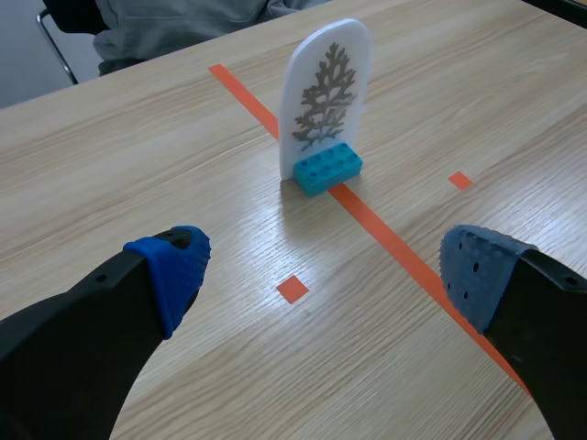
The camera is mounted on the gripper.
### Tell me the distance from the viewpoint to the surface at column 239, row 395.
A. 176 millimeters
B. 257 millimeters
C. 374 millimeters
B

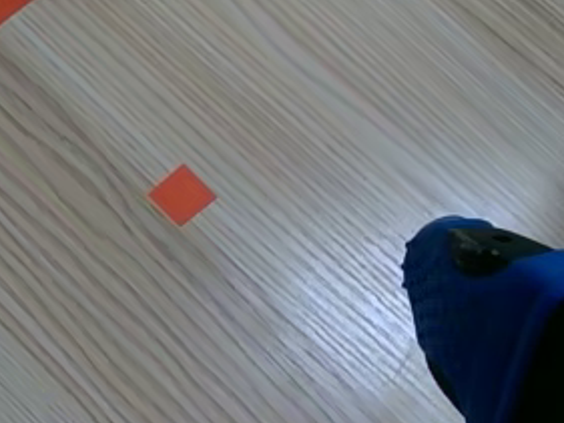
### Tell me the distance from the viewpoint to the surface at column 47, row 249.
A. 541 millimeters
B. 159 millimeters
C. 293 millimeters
C

